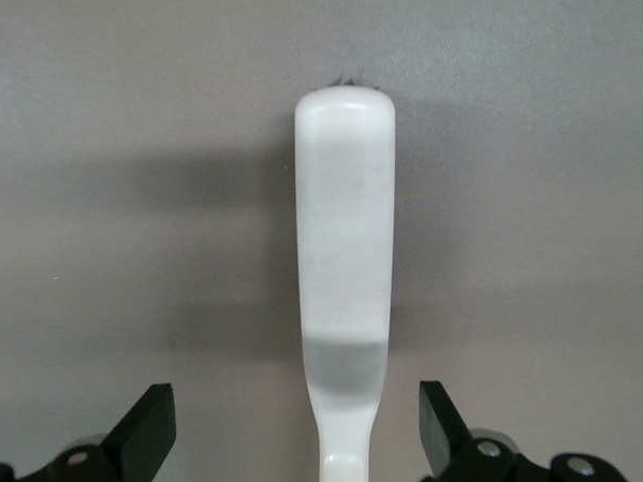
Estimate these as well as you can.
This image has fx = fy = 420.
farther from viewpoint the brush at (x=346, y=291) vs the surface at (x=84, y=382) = the surface at (x=84, y=382)
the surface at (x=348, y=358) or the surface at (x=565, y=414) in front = the surface at (x=348, y=358)
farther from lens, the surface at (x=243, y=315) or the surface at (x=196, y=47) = the surface at (x=243, y=315)
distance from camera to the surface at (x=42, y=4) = 0.193 meters
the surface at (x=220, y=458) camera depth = 0.262 meters
